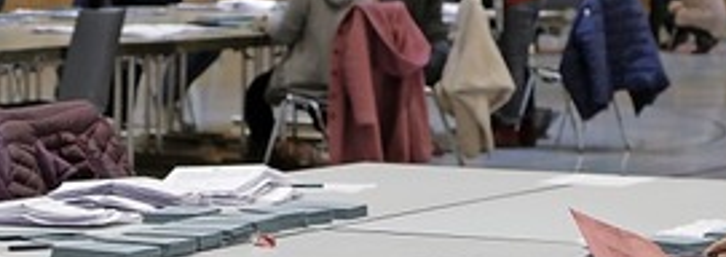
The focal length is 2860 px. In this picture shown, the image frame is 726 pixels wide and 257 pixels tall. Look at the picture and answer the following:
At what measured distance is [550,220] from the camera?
5259 millimetres

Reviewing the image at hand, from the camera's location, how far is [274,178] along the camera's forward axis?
5544 millimetres

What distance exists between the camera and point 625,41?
13.0m

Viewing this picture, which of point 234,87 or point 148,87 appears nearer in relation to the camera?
point 148,87

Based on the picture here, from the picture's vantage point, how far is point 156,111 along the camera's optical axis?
13.2m

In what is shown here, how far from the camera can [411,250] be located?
4725mm

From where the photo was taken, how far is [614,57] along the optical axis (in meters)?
13.0

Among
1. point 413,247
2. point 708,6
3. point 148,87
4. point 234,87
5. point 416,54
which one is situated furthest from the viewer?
point 708,6

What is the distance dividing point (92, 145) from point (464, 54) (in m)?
5.72

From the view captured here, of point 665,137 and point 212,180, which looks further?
point 665,137

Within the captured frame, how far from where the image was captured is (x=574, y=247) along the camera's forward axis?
15.7 ft

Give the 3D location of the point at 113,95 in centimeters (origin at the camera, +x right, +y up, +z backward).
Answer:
(-98, 13, -1117)

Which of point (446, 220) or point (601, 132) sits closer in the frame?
point (446, 220)

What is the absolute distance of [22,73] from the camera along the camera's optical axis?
39.6 feet

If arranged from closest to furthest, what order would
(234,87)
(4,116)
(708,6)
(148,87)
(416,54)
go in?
(4,116)
(416,54)
(148,87)
(234,87)
(708,6)

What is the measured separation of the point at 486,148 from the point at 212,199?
674cm

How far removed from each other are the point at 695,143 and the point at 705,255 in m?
9.50

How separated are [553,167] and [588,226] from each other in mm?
8556

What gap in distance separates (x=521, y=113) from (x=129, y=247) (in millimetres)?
8958

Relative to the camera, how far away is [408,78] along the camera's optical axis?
36.2 feet

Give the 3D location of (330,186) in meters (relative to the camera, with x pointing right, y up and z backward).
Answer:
(-0.07, -0.12, -5.83)

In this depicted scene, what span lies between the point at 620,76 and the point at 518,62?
0.73 metres

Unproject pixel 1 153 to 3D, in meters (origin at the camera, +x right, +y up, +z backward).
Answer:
(-0.76, -0.05, -5.98)
